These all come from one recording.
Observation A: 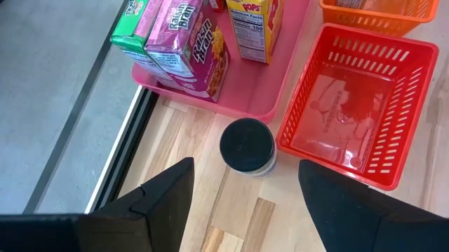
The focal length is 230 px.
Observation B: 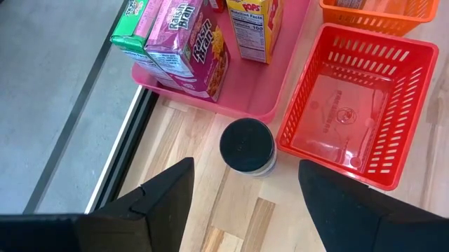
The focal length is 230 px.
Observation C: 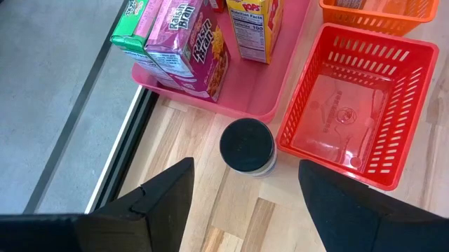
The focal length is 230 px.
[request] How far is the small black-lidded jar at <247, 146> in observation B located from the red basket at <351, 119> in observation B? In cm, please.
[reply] approximately 16.3 centimetres
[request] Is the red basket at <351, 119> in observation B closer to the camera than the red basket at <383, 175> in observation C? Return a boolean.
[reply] false
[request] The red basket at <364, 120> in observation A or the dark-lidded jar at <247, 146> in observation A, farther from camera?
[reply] the red basket
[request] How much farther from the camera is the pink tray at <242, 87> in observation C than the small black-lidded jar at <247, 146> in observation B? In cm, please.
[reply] 13.4 centimetres
